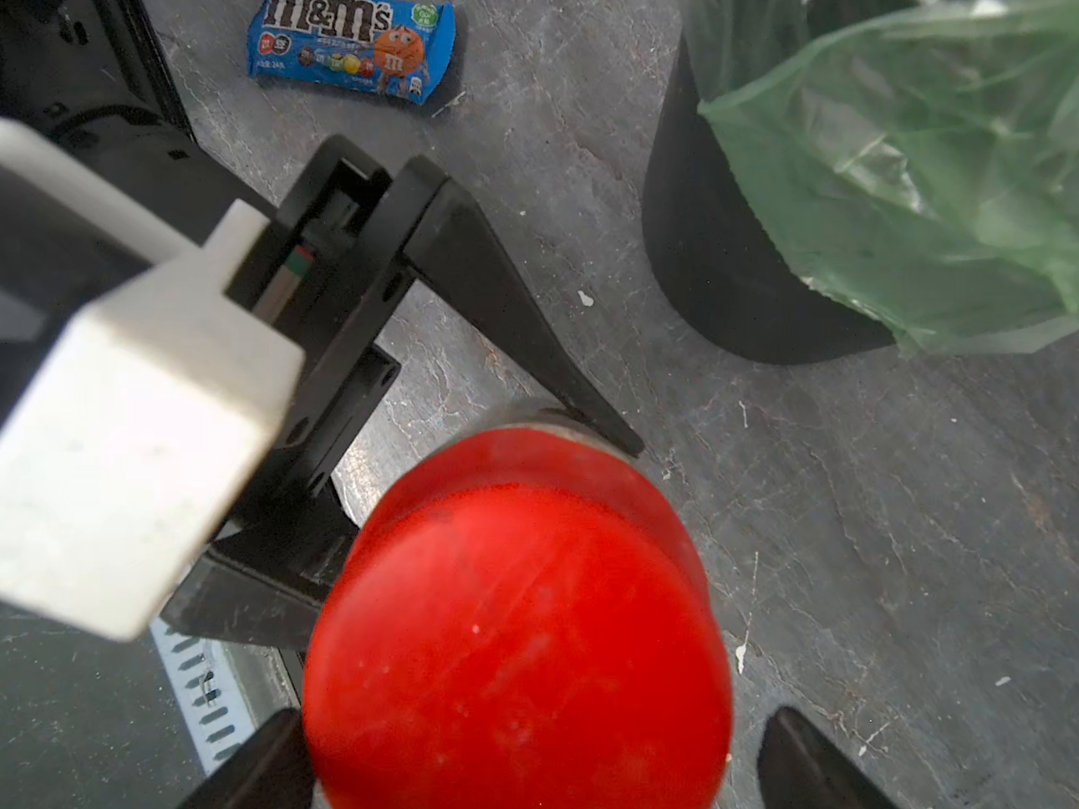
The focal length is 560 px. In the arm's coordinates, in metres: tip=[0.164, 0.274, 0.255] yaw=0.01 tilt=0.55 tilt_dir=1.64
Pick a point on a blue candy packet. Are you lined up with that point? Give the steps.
Blue candy packet: at (368, 44)
Going straight down, the gripper lands at: (542, 736)
Error right in the image ≈ -0.117 m
Error up in the image ≈ 0.283 m
Image right, in the arm's axes = (cos(yaw), sin(yaw)) = (cos(0.01), sin(0.01)) = (1.000, 0.010)
Image up, in the arm's axes = (-sin(yaw), cos(yaw)) = (-0.010, 1.000)
Move = error right · image right + error up · image up = -0.117 · (1.000, 0.010) + 0.283 · (-0.010, 1.000) = (-0.120, 0.282) m
Target = tip + move = (0.164, 0.274) + (-0.120, 0.282) = (0.044, 0.556) m
Length of the move = √((-0.120)² + 0.282²) = 0.306 m
Lined up (within 0.02 m)? 0.306 ≥ 0.02, so no
